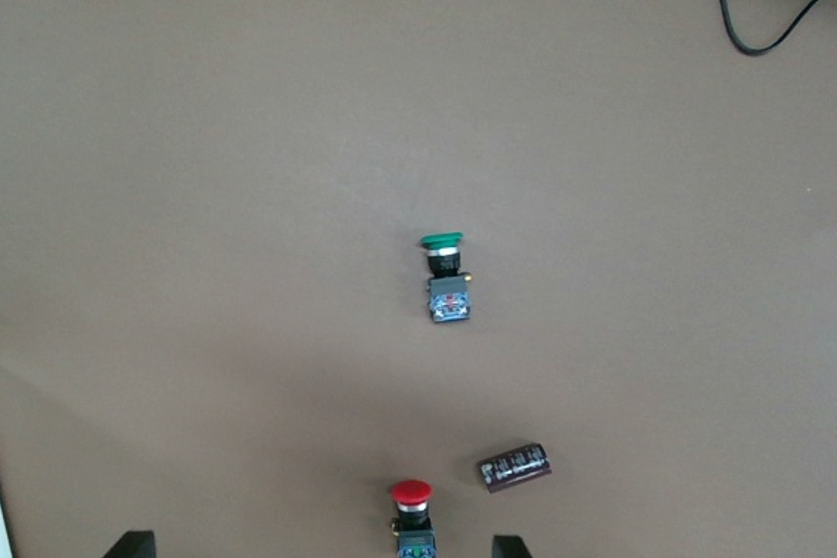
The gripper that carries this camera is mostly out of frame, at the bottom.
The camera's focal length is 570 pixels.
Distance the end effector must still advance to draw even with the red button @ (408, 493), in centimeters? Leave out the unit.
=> 36.1
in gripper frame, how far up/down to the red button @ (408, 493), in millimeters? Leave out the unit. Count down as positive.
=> 126
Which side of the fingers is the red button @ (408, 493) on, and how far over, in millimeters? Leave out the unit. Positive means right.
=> 53
